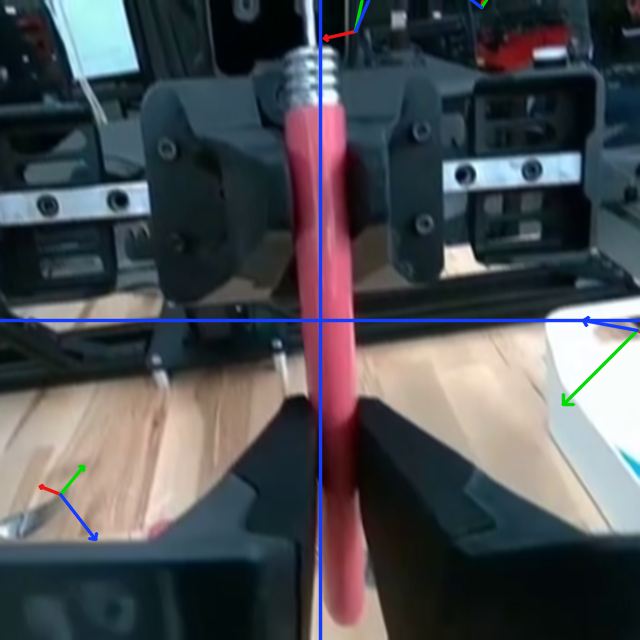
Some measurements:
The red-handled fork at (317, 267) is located 0.030 metres from the end effector's fingertips.
